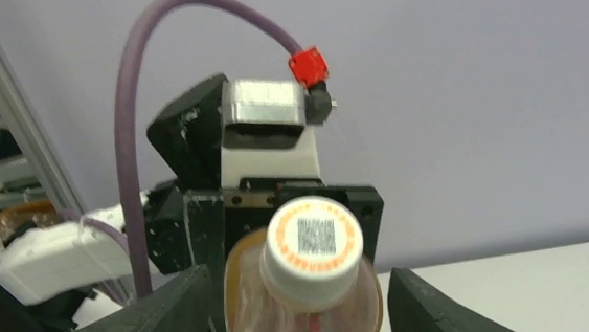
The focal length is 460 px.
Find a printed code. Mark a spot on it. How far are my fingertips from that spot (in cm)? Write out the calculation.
Where the fingertips would meet: pixel (298, 274), depth ~ 14.9 cm
Printed code: pixel (315, 228), depth ~ 13.6 cm
Forward = object depth - fingertip depth = 13.6 - 14.9 = -1.3 cm
Right of the fingertips ~ 0.5 cm
Down from the fingertips ~ -1.5 cm
Total distance = sqrt(forward**2 + right**2 + down**2) = sqrt((-1.3)**2 + 0.5**2 + (-1.5)**2) = 2.0 cm
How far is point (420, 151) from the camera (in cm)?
69.6
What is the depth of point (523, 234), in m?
0.820
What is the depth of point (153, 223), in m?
0.362
